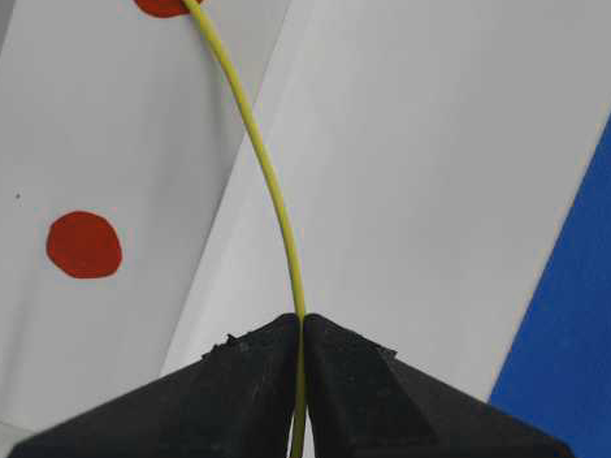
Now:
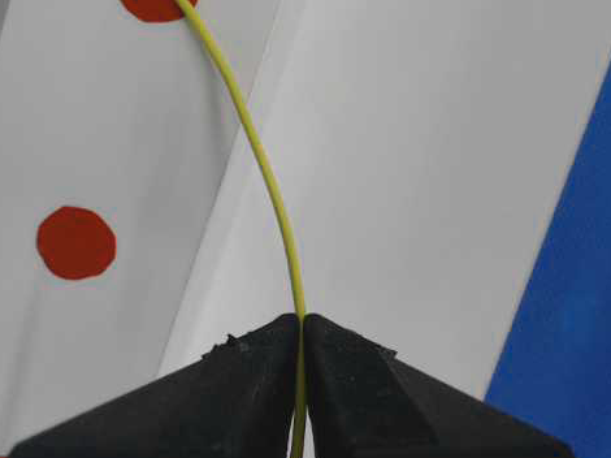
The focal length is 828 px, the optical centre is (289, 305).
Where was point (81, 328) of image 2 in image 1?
[168, 74]
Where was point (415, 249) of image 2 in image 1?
[513, 19]
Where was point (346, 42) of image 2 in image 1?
out of view
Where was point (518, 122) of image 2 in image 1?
out of view
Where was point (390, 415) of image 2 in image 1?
on the gripper
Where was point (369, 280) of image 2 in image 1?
[464, 52]
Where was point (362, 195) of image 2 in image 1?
out of view
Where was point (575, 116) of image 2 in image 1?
out of view
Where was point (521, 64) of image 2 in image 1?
out of view
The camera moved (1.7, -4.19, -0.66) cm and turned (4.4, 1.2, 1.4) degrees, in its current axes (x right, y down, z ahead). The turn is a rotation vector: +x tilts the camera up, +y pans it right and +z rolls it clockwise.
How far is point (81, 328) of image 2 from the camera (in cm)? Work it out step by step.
Match in image 1: (168, 74)
Lens distortion: small
Corrected for the turn = (168, 74) rotated by (-4.4, -1.2, -1.4) degrees = (148, 144)
Disparity in y = 144 − 328 = -184 px
Pixels from centre = 144 − 305 = -161 px
Depth = (focal length × move down − pixels from centre × move ahead) ÷ disparity = (828 × (-4.19) − (-161) × (-0.66)) ÷ (-184) = (-3469.32 − 106.26) ÷ (-184) = -3575.58 ÷ (-184) = 19.4 cm
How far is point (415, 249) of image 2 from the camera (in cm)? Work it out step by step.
Match in image 1: (513, 19)
Lens distortion: small
Corrected for the turn = (513, 19) rotated by (-4.4, -1.2, -1.4) degrees = (483, 85)
Disparity in y = 85 − 249 = -164 px
Pixels from centre = 85 − 305 = -220 px
Depth = (focal length × move down − pixels from centre × move ahead) ÷ disparity = (828 × (-4.19) − (-220) × (-0.66)) ÷ (-164) = (-3469.32 − 145.2) ÷ (-164) = -3614.52 ÷ (-164) = 22.0 cm
